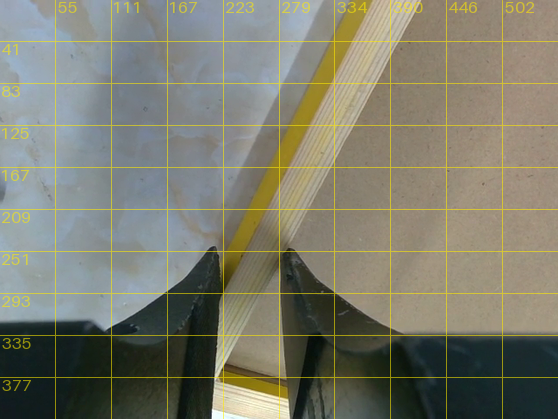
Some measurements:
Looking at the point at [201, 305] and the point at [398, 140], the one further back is the point at [398, 140].
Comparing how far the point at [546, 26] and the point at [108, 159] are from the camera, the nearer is the point at [108, 159].
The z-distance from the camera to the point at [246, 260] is fifteen centimetres.
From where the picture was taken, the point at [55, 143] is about thirteen centimetres away.
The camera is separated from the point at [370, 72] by fourteen centimetres.
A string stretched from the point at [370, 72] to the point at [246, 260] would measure nine centimetres.
